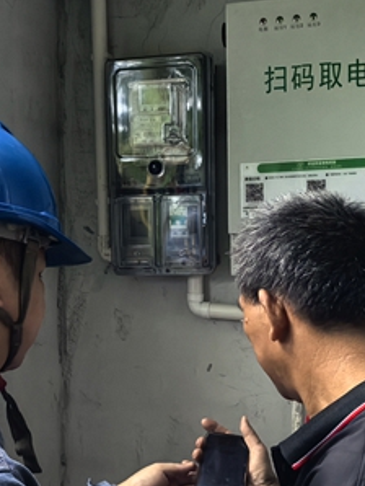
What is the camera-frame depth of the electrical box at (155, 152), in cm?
148.7
